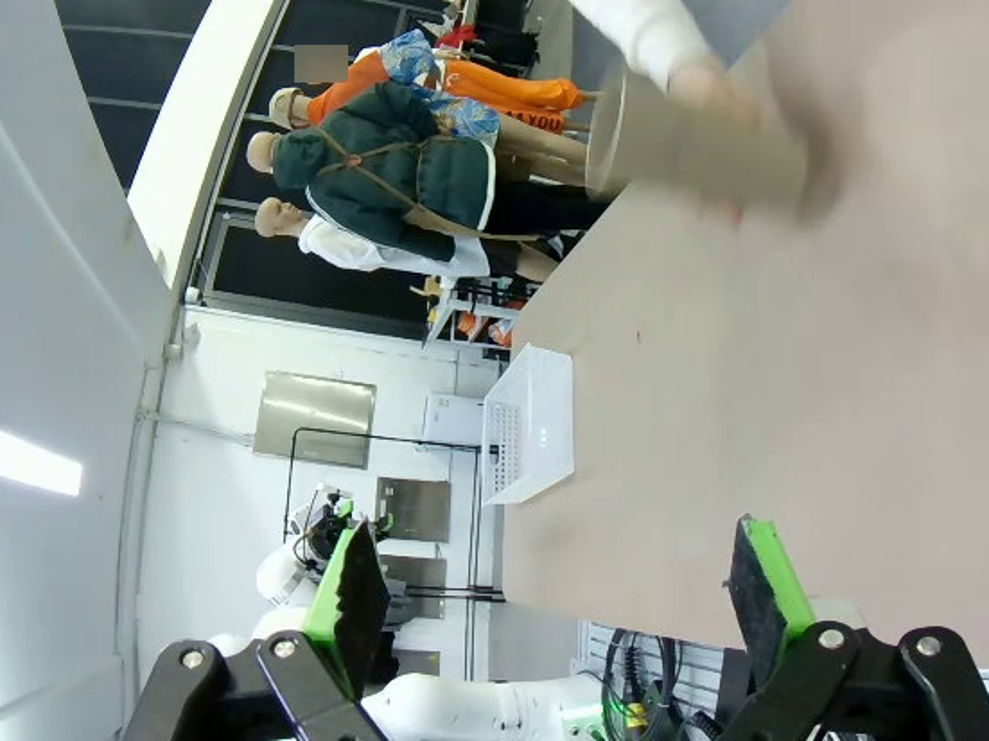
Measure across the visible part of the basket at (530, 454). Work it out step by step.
Actual span ≈ 23.7 cm
Edge pixels: (528, 347), (528, 497)
Span in the image = 497 - 347 = 150 px
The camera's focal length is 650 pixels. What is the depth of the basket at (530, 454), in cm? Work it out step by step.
Distance = focal length * actual span / span in the image = 650 * 23.7 / 150 = 102.7 cm
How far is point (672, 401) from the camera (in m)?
0.710
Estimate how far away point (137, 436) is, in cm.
336.7
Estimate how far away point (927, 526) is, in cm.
36.4
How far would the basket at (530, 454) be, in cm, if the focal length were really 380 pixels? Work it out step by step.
Distance = focal length * actual span / span in the image = 380 * 23.7 / 150 = 60.0 cm
